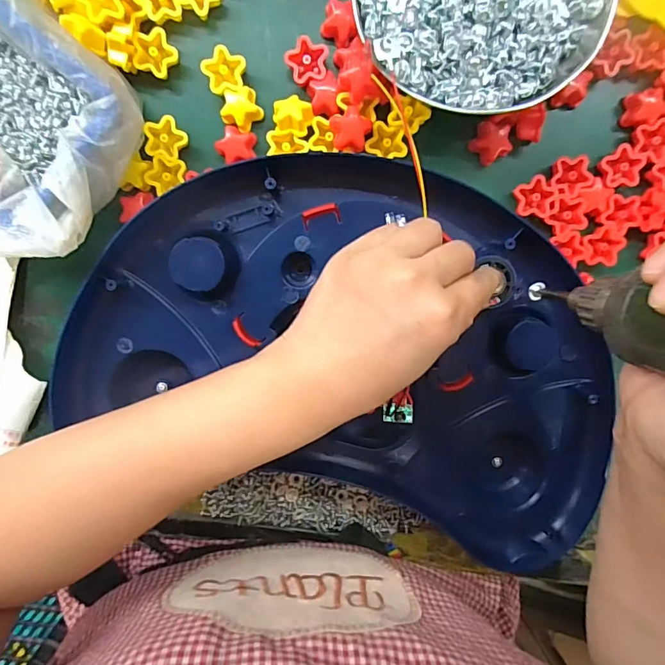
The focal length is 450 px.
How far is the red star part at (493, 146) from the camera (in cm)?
29.0
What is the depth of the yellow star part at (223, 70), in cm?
28.4
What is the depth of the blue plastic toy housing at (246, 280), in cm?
29.0
